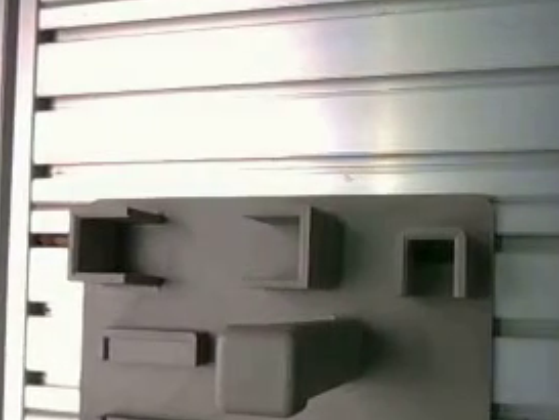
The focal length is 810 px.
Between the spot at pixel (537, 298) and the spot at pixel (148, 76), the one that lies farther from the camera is the spot at pixel (148, 76).
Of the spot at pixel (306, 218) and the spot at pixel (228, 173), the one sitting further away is the spot at pixel (228, 173).
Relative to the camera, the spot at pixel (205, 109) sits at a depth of forty centimetres.
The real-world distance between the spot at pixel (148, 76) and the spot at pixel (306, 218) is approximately thirteen centimetres.
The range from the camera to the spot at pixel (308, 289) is thirty-four centimetres.
